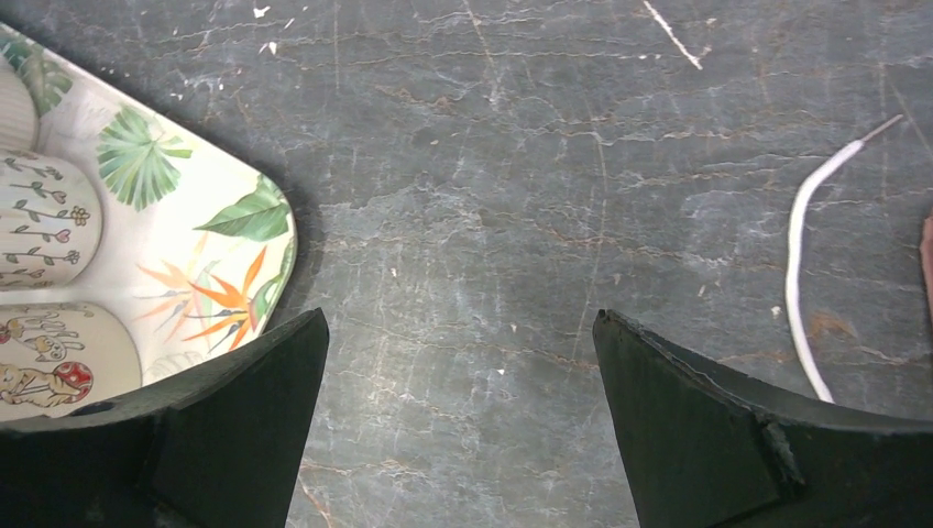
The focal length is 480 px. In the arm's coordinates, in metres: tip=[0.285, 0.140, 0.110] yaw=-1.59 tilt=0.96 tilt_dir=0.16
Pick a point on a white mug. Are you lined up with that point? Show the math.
White mug: pixel (50, 202)
Spot straight below the gripper: (508, 307)
Gap right in the picture ≈ -0.258 m
Gap up in the picture ≈ 0.058 m
Picture right, in the arm's axes = (cos(yaw), sin(yaw)) = (cos(-1.59), sin(-1.59)) = (-0.019, -1.000)
Picture up, in the arm's axes = (-sin(yaw), cos(yaw)) = (1.000, -0.019)
Move = gap right * picture right + gap up * picture up = -0.258 * (-0.019, -1.000) + 0.058 * (1.000, -0.019) = (0.063, 0.257) m
Target = tip + move = (0.285, 0.140) + (0.063, 0.257) = (0.348, 0.397) m
Length of the move = sqrt(0.063^2 + 0.257^2) = 0.265 m
Lined up (within 0.02 m)? 0.265 >= 0.02, so no
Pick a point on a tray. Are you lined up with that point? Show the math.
Tray: pixel (186, 274)
Spot straight below the gripper: (508, 307)
Gap right in the picture ≈ -0.199 m
Gap up in the picture ≈ 0.018 m
Picture right, in the arm's axes = (cos(yaw), sin(yaw)) = (cos(-1.59), sin(-1.59)) = (-0.019, -1.000)
Picture up, in the arm's axes = (-sin(yaw), cos(yaw)) = (1.000, -0.019)
Move = gap right * picture right + gap up * picture up = -0.199 * (-0.019, -1.000) + 0.018 * (1.000, -0.019) = (0.022, 0.199) m
Target = tip + move = (0.285, 0.140) + (0.022, 0.199) = (0.307, 0.339) m
Length of the move = sqrt(0.022^2 + 0.199^2) = 0.200 m
Lined up (within 0.02 m)? 0.200 >= 0.02, so no
